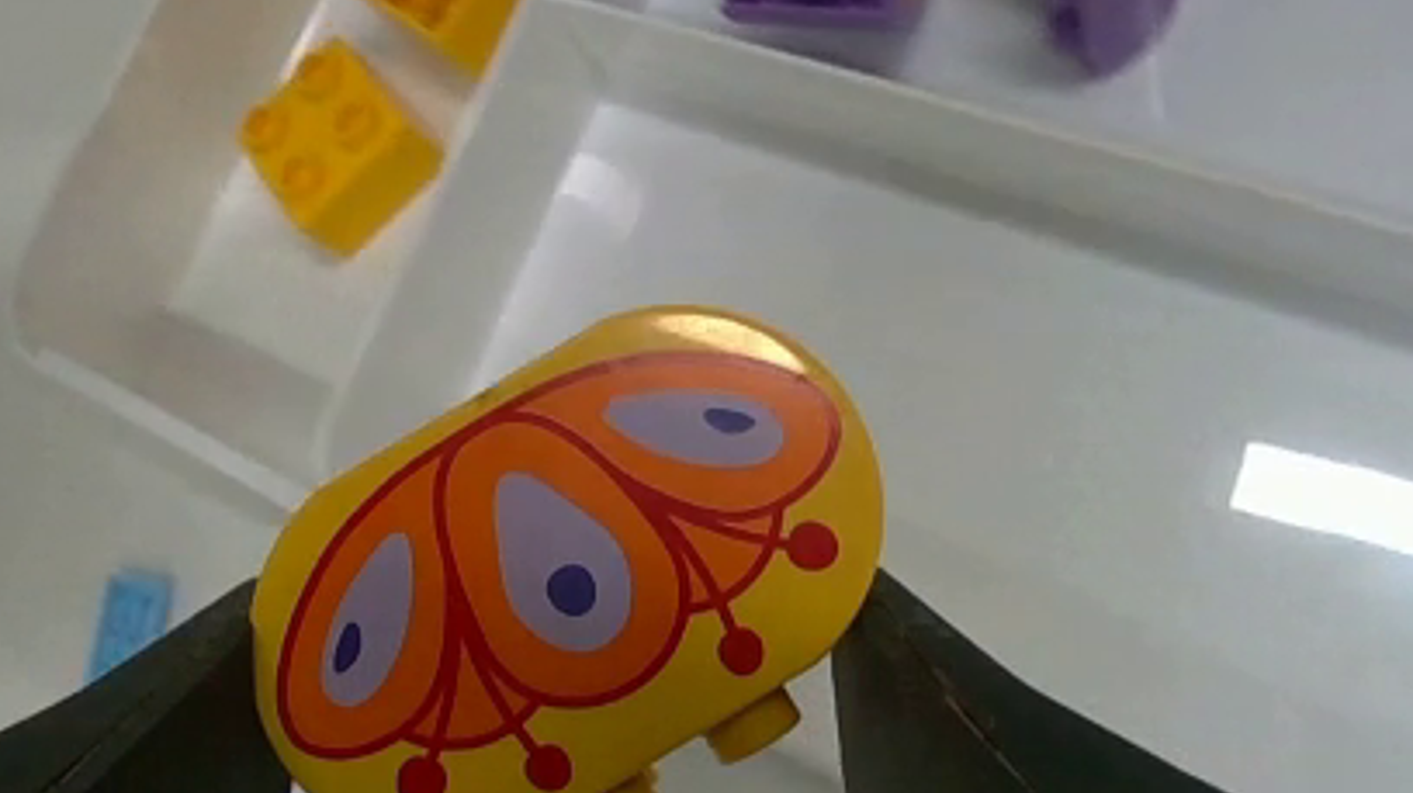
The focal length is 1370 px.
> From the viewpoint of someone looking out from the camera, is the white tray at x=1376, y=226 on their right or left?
Right
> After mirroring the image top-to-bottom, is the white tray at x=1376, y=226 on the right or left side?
Right
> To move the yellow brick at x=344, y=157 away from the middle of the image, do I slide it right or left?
Left
